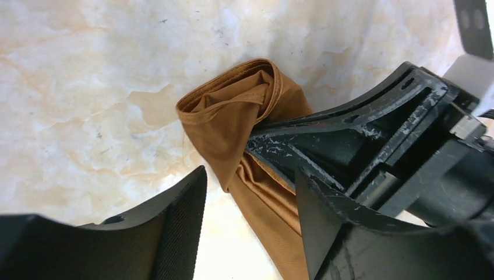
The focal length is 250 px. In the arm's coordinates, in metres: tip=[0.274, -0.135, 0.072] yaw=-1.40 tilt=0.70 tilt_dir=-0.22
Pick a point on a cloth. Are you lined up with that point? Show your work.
Cloth: at (253, 96)
Where the gripper would land if it went straight down: (239, 159)
Error right in the picture ≈ 0.008 m
Error up in the picture ≈ 0.043 m
Picture right, in the arm's axes = (cos(yaw), sin(yaw)) = (cos(-1.40), sin(-1.40)) = (0.170, -0.985)
Picture up, in the arm's axes = (-sin(yaw), cos(yaw)) = (0.985, 0.170)
Move = error right * picture right + error up * picture up = 0.008 * (0.170, -0.985) + 0.043 * (0.985, 0.170) = (0.044, -0.001) m
Goal = tip + move = (0.274, -0.135) + (0.044, -0.001) = (0.318, -0.136) m
Distance to move = sqrt(0.044^2 + (-0.001)^2) = 0.044 m
Lined up (within 0.02 m)? 0.044 >= 0.02, so no
